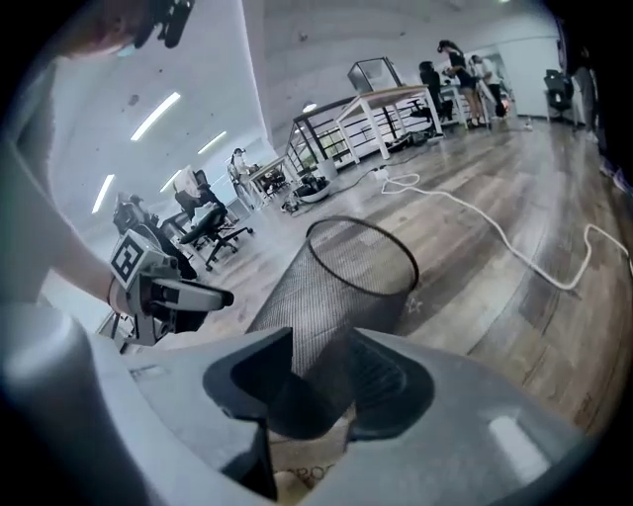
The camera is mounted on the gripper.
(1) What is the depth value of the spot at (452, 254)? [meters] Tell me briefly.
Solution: Around 0.31 m.
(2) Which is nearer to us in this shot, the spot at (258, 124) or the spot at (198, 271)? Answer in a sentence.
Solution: The spot at (198, 271) sits closer.
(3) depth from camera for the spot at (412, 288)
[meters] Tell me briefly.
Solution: Approximately 0.31 m.
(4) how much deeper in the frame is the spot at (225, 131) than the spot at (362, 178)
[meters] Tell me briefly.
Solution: 2.50 m.
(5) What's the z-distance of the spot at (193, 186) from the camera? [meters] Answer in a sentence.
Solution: It's about 1.40 m away.
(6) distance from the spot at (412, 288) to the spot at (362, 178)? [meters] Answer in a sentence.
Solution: My estimate is 1.22 m.
